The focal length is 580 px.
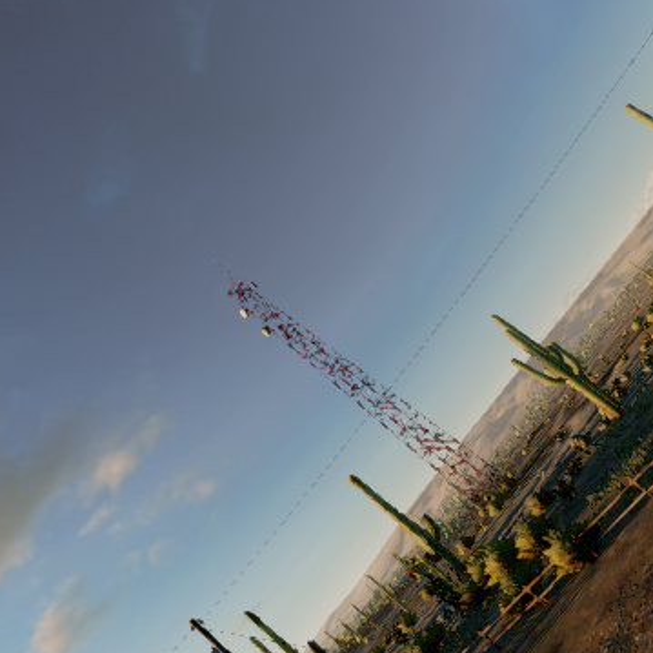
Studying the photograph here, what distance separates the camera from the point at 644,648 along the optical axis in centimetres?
829

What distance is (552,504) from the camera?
2952cm

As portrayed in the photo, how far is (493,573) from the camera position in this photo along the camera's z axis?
24.1m

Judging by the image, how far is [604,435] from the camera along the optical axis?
29.9 m

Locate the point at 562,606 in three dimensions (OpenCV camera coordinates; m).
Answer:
(6.74, 7.98, 14.83)

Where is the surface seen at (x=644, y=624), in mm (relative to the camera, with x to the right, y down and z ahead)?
(5647, 5291, 8973)

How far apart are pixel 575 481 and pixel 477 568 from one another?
746cm

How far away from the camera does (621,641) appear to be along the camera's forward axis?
30.8ft

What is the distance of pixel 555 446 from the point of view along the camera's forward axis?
6853 cm

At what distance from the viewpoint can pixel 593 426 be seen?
41.0 m

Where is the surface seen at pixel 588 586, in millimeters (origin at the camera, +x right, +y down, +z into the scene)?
(7053, 6996, 13962)

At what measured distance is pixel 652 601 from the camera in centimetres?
934

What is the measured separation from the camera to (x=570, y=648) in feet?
38.8
